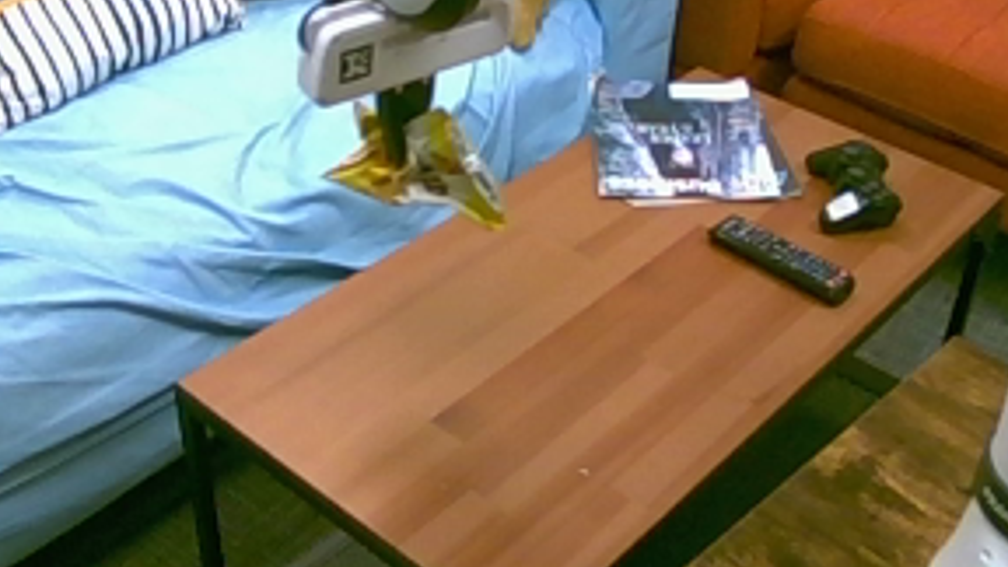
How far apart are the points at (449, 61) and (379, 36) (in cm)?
8.3
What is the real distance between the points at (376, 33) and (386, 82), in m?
0.052
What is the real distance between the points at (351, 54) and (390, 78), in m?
0.050
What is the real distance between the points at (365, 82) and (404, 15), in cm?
17.3
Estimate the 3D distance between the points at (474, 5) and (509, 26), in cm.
24.9
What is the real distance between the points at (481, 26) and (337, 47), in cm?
14.5
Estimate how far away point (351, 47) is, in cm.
110.8
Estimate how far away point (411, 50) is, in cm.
114.6
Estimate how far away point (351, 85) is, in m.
1.128
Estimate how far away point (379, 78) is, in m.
1.142
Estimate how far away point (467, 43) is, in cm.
118.0
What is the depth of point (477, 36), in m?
1.183
